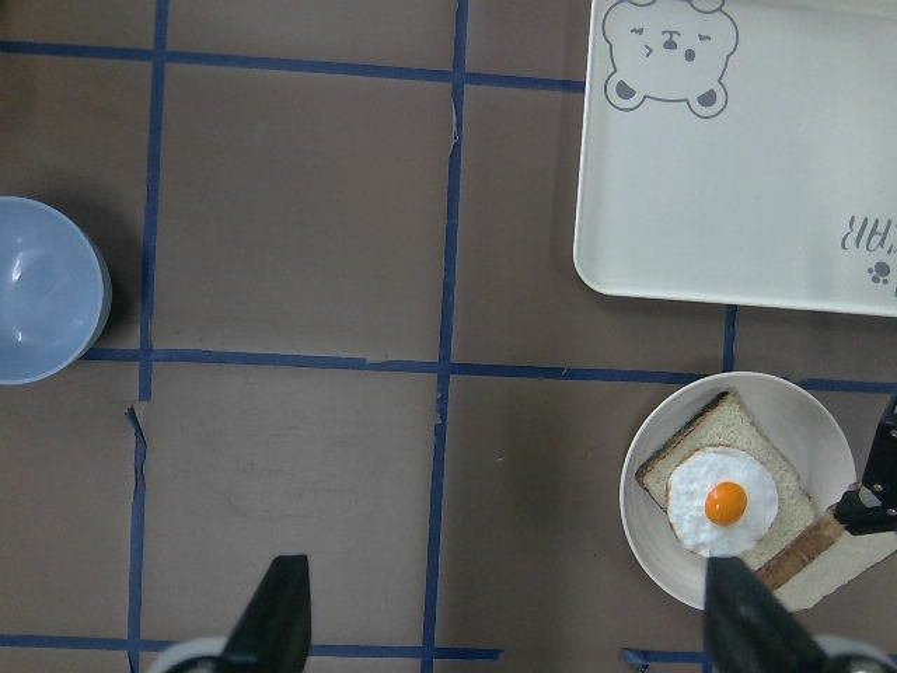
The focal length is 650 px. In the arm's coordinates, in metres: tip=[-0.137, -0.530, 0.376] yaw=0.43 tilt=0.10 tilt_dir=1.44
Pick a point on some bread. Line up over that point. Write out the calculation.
Bread: pixel (823, 557)
Spot straight below the gripper: (443, 399)
Gap right in the image ≈ 0.230 m
Gap up in the image ≈ -0.087 m
Image right, in the arm's axes = (cos(yaw), sin(yaw)) = (cos(0.43), sin(0.43)) = (0.909, 0.417)
Image up, in the arm's axes = (-sin(yaw), cos(yaw)) = (-0.417, 0.909)
Move = gap right · image right + gap up · image up = 0.230 · (0.909, 0.417) + (-0.087) · (-0.417, 0.909) = (0.245, 0.017) m
New position = tip + move = (-0.137, -0.530) + (0.245, 0.017) = (0.108, -0.513) m
Distance to move = √(0.245² + 0.017²) = 0.246 m
Lined up before the move (within 0.02 m)? 0.246 ≥ 0.02, so no
